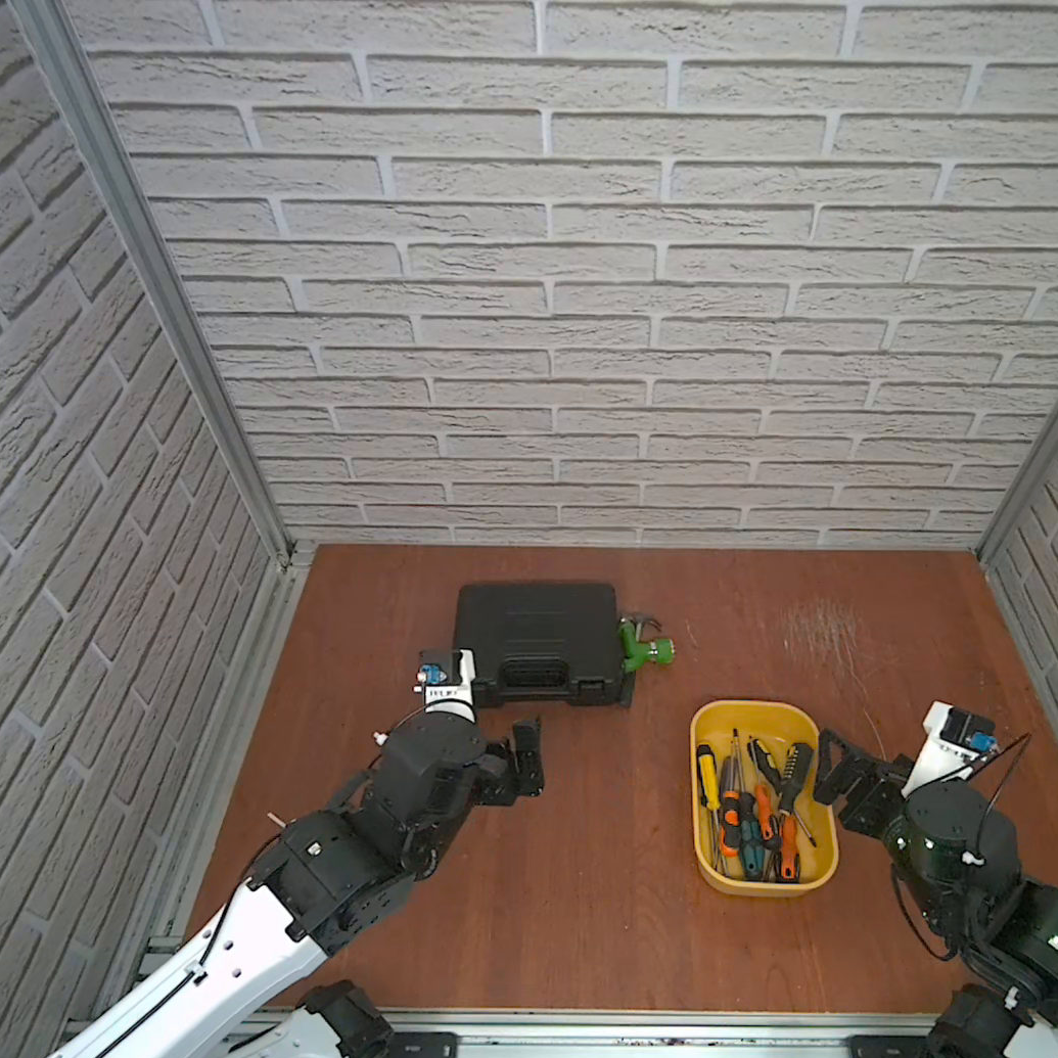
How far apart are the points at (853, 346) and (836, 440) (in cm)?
15.3
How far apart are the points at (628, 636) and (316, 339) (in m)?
0.587
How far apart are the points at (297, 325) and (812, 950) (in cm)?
99.8
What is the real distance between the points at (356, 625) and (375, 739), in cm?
66.3
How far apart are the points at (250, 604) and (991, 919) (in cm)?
109.7
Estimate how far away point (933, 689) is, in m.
1.069
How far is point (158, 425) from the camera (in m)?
0.925
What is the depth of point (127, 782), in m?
0.872
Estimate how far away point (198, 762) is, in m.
1.031
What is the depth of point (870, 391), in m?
1.048
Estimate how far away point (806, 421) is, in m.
1.084
